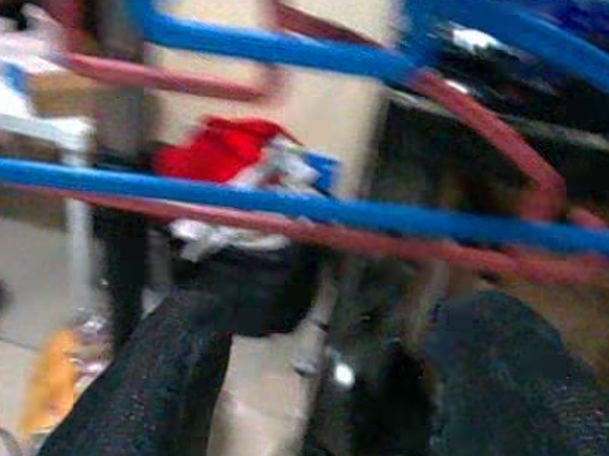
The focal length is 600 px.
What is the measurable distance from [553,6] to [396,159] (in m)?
0.47

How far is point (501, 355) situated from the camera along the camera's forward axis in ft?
0.25

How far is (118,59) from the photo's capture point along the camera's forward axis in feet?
0.80

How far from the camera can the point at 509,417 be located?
0.241 feet

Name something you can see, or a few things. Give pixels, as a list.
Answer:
- pink hanger [476, 107]
- blue hanger [254, 195]

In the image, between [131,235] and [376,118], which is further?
[376,118]

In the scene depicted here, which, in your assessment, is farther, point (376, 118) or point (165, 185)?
point (376, 118)

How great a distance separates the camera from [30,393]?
951 millimetres

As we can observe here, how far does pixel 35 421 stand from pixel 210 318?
3.135ft

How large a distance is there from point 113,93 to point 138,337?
0.619 ft

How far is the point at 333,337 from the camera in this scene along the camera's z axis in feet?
2.54

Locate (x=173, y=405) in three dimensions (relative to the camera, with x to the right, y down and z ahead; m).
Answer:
(-0.015, 0.021, 0.068)

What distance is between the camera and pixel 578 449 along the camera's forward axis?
6.3 cm

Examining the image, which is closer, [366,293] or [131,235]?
[131,235]

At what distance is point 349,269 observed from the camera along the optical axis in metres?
0.72

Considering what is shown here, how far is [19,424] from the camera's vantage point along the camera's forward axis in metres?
1.00

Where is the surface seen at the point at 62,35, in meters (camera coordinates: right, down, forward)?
(-0.093, -0.074, 0.227)
